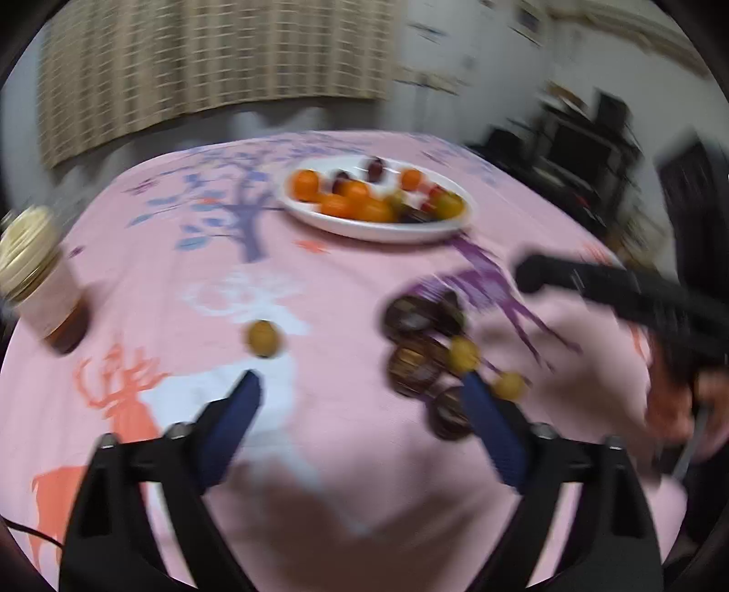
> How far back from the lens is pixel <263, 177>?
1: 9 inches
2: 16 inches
2
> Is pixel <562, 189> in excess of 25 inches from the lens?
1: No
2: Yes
2
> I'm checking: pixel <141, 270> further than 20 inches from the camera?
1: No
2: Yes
1
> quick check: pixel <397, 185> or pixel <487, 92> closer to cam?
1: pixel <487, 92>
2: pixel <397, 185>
2
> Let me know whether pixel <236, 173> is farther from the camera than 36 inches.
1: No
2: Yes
1
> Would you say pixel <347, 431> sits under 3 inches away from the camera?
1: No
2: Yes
1
